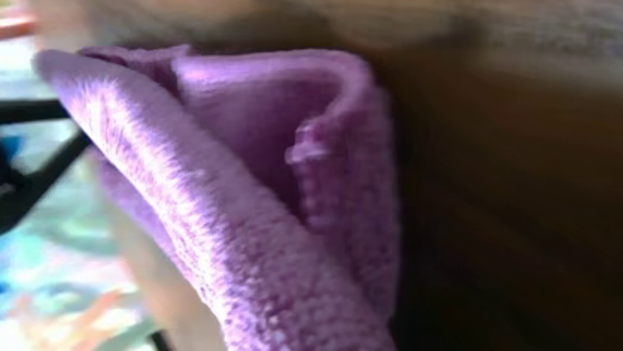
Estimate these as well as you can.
How far from the camera would you say the spot at column 510, row 278 is? (in metres) No need to be exact. Format: JSON -> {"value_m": 0.06}
depth check: the spot at column 464, row 168 beyond the spot at column 178, row 345? Format: JSON -> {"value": false}
depth check: the spot at column 79, row 193 vs the spot at column 14, row 35, which is farther
Format: JSON -> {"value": "spot at column 79, row 193"}
Depth estimate for the spot at column 497, row 179, please. (in metres) No need to be exact. Format: JSON -> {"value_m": 0.06}
Can you estimate how far the spot at column 178, row 345 is from the spot at column 14, row 35? (in metres) No need to be exact. Format: JSON -> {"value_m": 0.75}
